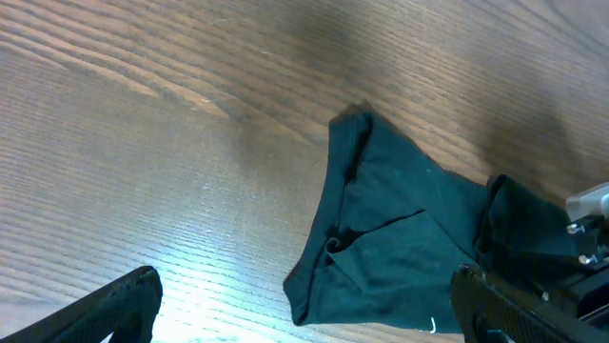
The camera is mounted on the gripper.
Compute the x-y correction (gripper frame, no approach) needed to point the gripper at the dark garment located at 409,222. right 10.0 centimeters, down 10.4 centimeters
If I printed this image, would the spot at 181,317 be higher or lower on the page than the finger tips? lower
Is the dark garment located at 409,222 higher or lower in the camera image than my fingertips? higher
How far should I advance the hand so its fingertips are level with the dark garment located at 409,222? approx. 17.8 centimeters
